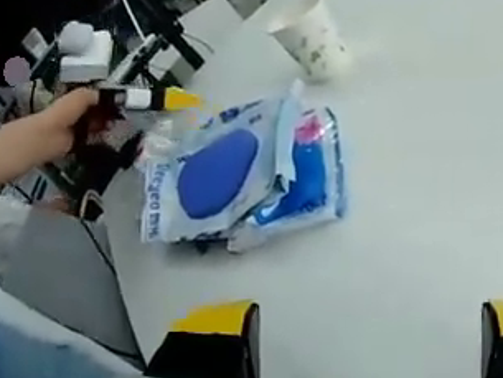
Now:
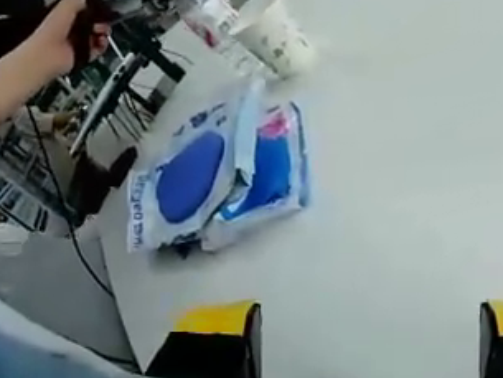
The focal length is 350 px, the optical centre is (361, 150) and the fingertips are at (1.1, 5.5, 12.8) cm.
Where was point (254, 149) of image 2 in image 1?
[291, 154]
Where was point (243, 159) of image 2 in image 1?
[282, 165]
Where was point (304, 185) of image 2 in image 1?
[341, 196]
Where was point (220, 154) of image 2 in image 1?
[252, 154]
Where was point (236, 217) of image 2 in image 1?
[270, 222]
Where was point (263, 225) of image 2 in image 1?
[295, 232]
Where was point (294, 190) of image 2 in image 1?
[330, 200]
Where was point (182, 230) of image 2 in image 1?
[206, 227]
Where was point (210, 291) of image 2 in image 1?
[230, 292]
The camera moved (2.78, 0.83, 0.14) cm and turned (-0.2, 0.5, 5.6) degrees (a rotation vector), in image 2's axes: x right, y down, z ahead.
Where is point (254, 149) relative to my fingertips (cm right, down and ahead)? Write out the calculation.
Same point in image 1: (291, 154)
Lens distortion: too large to triangulate
Estimated depth: about 25.2 cm
Right of the camera: about -8.0 cm
Down from the camera: about -0.1 cm
Offset = (right, down, depth) - fingertips = (-8.0, -0.1, 25.2) - (1.1, 5.5, 12.8) = (-9.1, -5.6, 12.4) cm
Would closing now pinch that exact spot? no
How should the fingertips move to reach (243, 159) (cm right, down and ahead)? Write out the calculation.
Same point in image 1: (282, 165)
Lens distortion: too large to triangulate
Estimated depth: about 23.0 cm
Right of the camera: about -8.1 cm
Down from the camera: about 0.6 cm
Offset = (right, down, depth) - fingertips = (-8.1, 0.6, 23.0) - (1.1, 5.5, 12.8) = (-9.2, -4.9, 10.2) cm
Would closing now pinch that exact spot? no
